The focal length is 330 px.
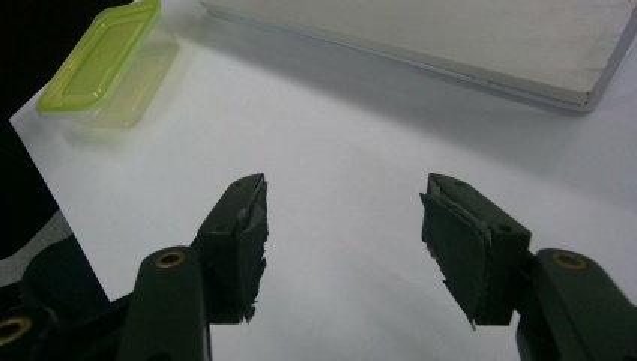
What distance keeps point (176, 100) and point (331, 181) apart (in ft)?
0.676

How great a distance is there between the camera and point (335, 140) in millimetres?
236

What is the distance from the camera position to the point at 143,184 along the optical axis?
294 millimetres

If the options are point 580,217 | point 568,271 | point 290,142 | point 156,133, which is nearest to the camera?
point 568,271

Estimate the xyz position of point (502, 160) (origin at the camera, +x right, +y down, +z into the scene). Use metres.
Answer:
(0.106, -0.011, 0.186)

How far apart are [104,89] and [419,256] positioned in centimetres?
30.8

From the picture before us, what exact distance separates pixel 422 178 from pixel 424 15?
12.5cm

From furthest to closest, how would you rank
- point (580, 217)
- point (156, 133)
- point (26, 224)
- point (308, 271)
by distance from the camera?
point (26, 224), point (156, 133), point (308, 271), point (580, 217)

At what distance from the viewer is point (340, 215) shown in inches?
8.20

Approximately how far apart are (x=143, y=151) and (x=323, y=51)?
19.5 cm

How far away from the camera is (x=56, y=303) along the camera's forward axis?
12.51 inches

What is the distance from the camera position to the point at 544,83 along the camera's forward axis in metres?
0.180

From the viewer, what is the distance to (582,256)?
0.221 feet

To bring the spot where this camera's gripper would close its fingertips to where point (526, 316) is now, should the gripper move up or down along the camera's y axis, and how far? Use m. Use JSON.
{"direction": "down", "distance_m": 0.022}

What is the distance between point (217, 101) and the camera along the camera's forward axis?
307mm

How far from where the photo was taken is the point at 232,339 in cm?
19.8

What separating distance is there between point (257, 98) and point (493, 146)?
19.1cm

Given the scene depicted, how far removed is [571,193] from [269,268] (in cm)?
17.4

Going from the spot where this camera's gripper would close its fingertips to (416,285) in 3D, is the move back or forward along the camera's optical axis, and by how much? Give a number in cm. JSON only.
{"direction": "forward", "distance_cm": 6.1}

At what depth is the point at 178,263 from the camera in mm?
67

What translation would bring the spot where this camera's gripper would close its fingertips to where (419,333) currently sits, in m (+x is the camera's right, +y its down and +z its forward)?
(0.042, 0.070, 0.051)

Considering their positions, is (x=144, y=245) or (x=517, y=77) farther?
(x=144, y=245)

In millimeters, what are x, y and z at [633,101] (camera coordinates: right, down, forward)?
(169, -42, 174)

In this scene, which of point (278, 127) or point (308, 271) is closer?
point (308, 271)

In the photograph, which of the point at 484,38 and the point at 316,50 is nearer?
the point at 484,38

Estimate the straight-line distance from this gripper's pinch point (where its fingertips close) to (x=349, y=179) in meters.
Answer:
0.106

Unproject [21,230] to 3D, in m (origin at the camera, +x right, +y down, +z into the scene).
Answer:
(-1.103, 0.189, 1.208)
